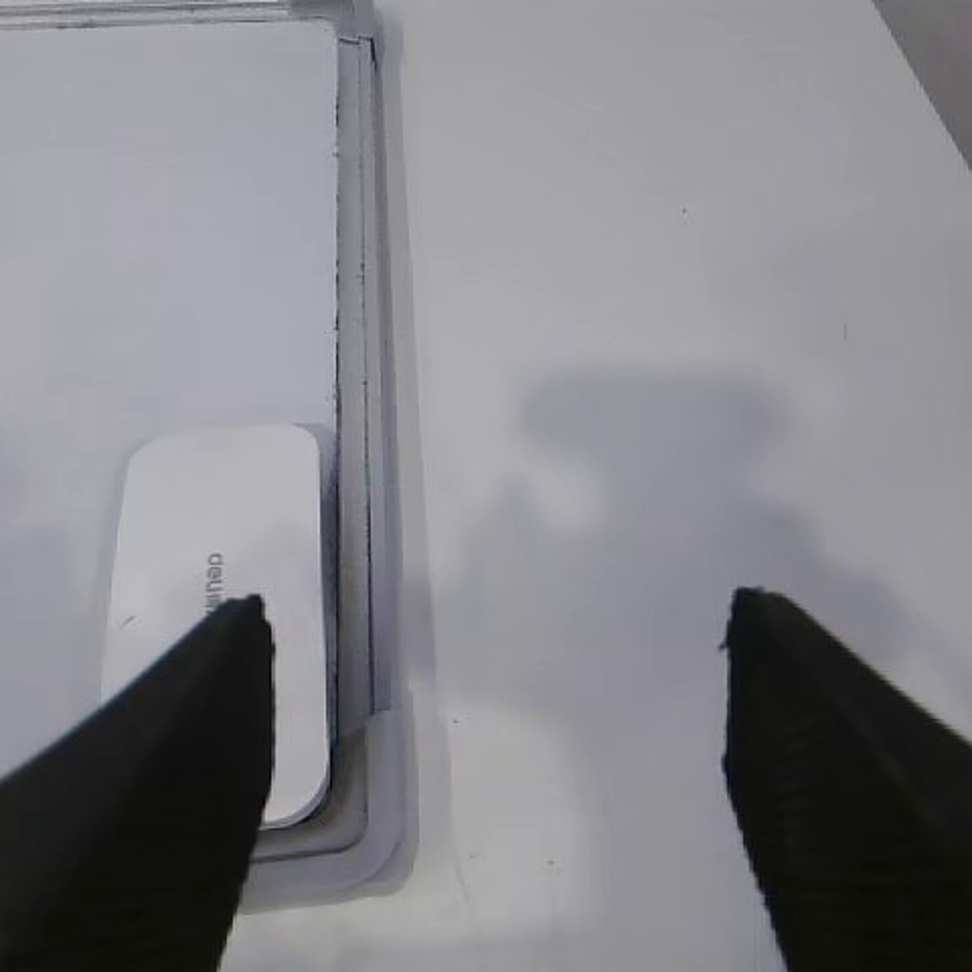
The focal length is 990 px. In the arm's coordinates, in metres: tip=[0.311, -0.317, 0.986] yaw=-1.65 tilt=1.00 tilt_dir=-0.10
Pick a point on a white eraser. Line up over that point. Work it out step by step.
White eraser: at (221, 517)
Spot straight below the gripper: (463, 908)
Offset right in the picture ≈ -0.075 m
Offset up in the picture ≈ 0.106 m
Picture right, in the arm's axes = (cos(yaw), sin(yaw)) = (cos(-1.65), sin(-1.65)) = (-0.079, -0.997)
Picture up, in the arm's axes = (-sin(yaw), cos(yaw)) = (0.997, -0.079)
Move = offset right × picture right + offset up × picture up = -0.075 × (-0.079, -0.997) + 0.106 × (0.997, -0.079) = (0.112, 0.066) m
Goal = tip + move = (0.311, -0.317) + (0.112, 0.066) = (0.423, -0.251) m
Distance to move = √(0.112² + 0.066²) = 0.130 m
Lined up already (within 0.02 m)? 0.130 ≥ 0.02, so no
